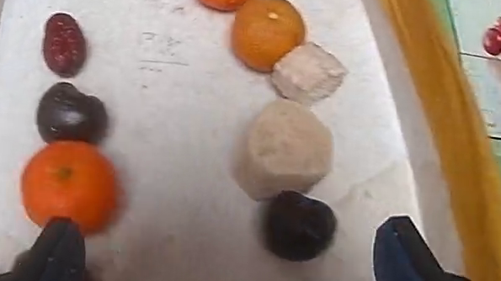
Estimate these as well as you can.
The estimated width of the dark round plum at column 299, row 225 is 28 mm.
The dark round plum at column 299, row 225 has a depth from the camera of 172 mm.
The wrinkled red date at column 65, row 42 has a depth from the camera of 210 mm.
